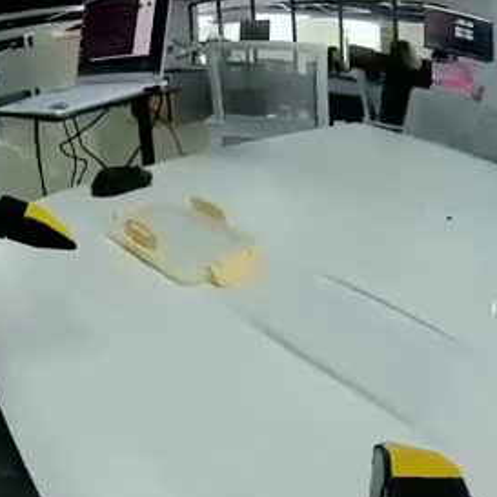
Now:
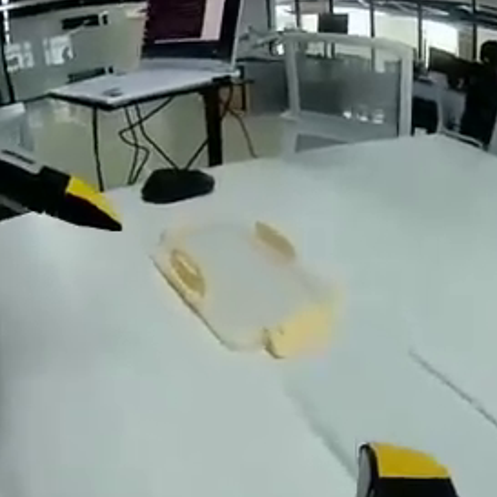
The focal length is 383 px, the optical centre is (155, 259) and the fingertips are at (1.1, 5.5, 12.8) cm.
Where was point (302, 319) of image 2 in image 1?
[236, 259]
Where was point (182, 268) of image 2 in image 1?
[136, 233]
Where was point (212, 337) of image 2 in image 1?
[165, 279]
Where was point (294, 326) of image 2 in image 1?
[230, 263]
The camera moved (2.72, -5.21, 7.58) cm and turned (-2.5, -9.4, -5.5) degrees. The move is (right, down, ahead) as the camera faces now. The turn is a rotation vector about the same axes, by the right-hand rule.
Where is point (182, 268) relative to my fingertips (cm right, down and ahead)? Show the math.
Same point in image 1: (136, 233)
Lens distortion: small
Corrected for the turn = (136, 233) rotated by (2.5, 9.4, 5.5) degrees = (202, 217)
Disparity in y = 217 - 268 = -51 px
Pixels from centre = 217 - 259 = -42 px
Depth = (focal length * move down - pixels from centre * move ahead) / disparity = (383 * (-5.21) - (-42) * 7.58) / (-51) = (-1995.43 - (-318.36)) / (-51) = -1677.07 / (-51) = 32.9 cm
Right of the camera = (x - centre x) * depth / focal length = (182 - 155) * 32.9 / 383 = 2.3 cm
Down from the camera = (y - centre y) * depth / focal length = (268 - 259) * 32.9 / 383 = 0.8 cm
Offset = (right, down, depth) - fingertips = (2.3, 0.8, 32.9) - (1.1, 5.5, 12.8) = (1.2, -4.7, 20.1) cm
Between the fingers? no
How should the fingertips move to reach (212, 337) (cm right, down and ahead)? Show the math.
Same point in image 1: (165, 279)
Lens distortion: small
Corrected for the turn = (165, 279) rotated by (2.5, 9.4, 5.5) degrees = (227, 266)
Disparity in y = 266 - 337 = -71 px
Pixels from centre = 266 - 259 = 7 px
Depth = (focal length * move down - pixels from centre * move ahead) / disparity = (383 * (-5.21) - 7 * 7.58) / (-71) = (-1995.43 - 53.06) / (-71) = -2048.49 / (-71) = 28.9 cm
Right of the camera = (x - centre x) * depth / focal length = (212 - 155) * 28.9 / 383 = 4.3 cm
Down from the camera = (y - centre y) * depth / focal length = (337 - 259) * 28.9 / 383 = 5.9 cm
Offset = (right, down, depth) - fingertips = (4.3, 5.9, 28.9) - (1.1, 5.5, 12.8) = (3.2, 0.4, 16.1) cm
Between the fingers? no
